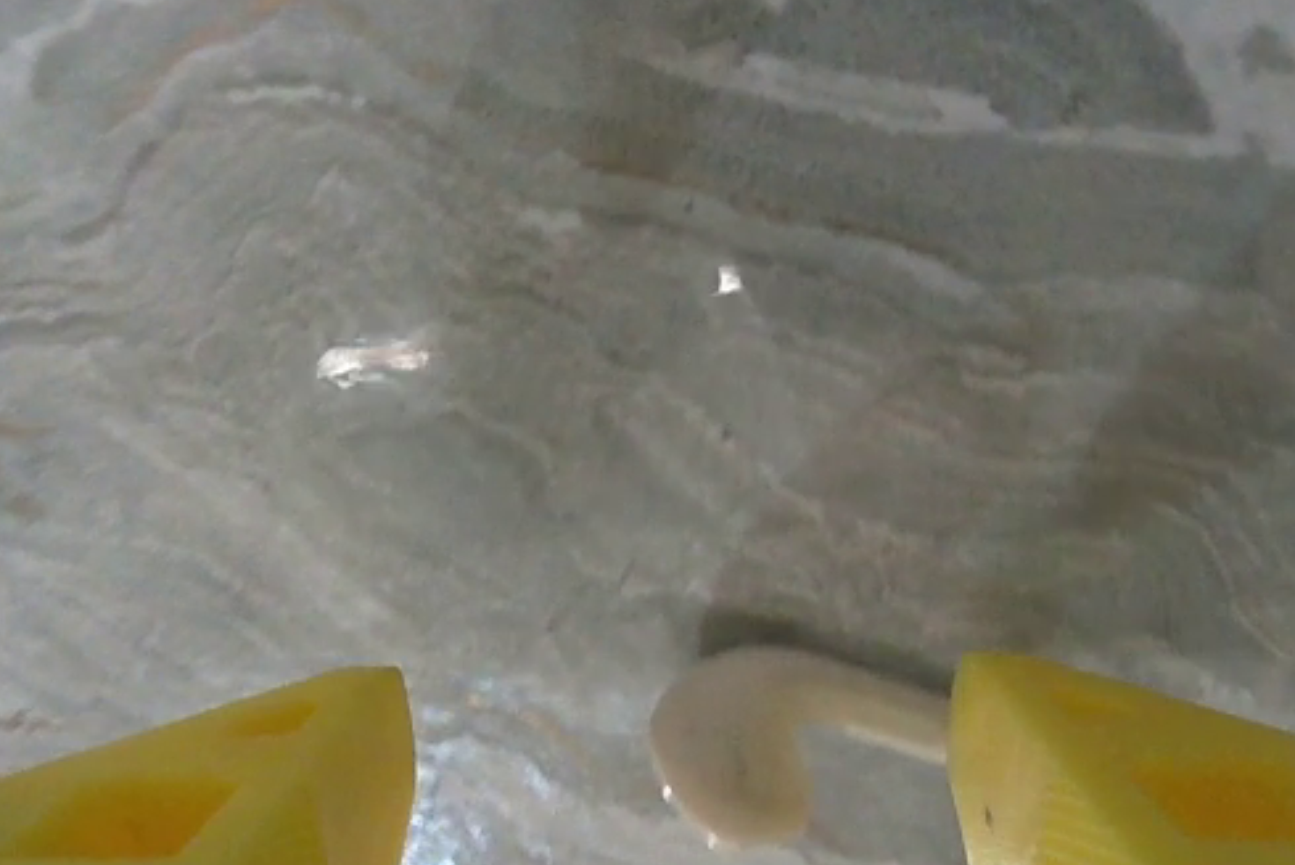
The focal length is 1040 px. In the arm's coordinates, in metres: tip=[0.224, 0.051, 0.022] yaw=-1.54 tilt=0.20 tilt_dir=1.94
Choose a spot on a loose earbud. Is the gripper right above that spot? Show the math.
Loose earbud: at (746, 744)
Spot straight below the gripper: (703, 611)
Offset right in the image ≈ 0.005 m
Offset up in the image ≈ -0.018 m
Image right, in the arm's axes = (cos(yaw), sin(yaw)) = (cos(-1.54), sin(-1.54)) = (0.031, -1.000)
Image up, in the arm's axes = (-sin(yaw), cos(yaw)) = (1.000, 0.031)
Move = offset right × image right + offset up × image up = 0.005 × (0.031, -1.000) + (-0.018) × (1.000, 0.031) = (-0.018, -0.006) m
Goal = tip + move = (0.224, 0.051) + (-0.018, -0.006) = (0.206, 0.045) m
Distance to move = √((-0.018)² + (-0.006)²) = 0.019 m
Lined up (within 0.02 m)? 0.019 < 0.02, so yes
